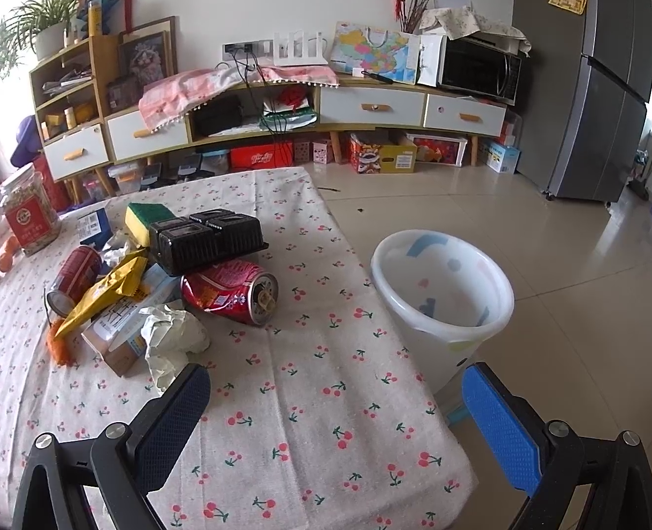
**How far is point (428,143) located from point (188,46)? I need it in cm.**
125.6 cm.

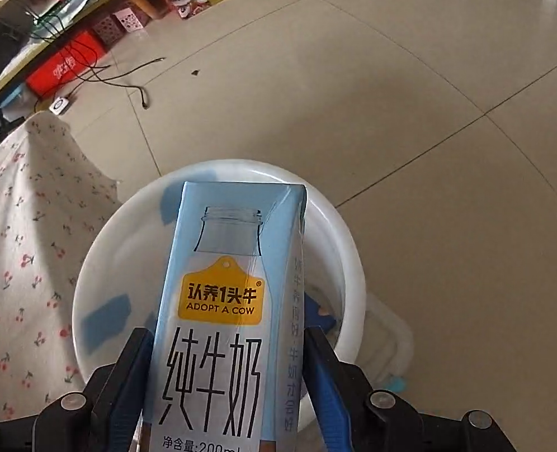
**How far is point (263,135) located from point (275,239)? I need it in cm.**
53.6 cm.

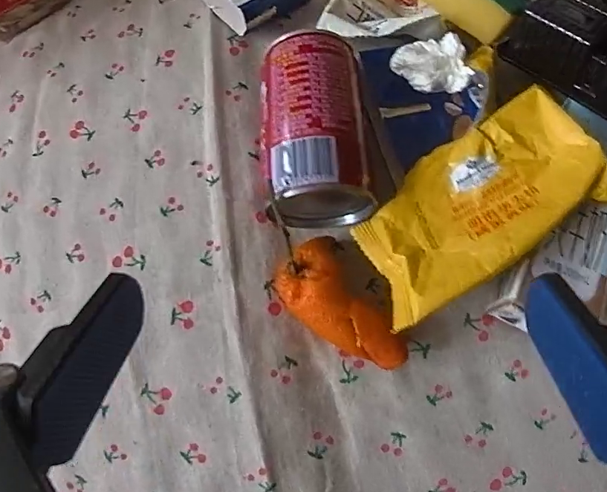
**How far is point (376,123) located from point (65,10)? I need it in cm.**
24.5 cm.

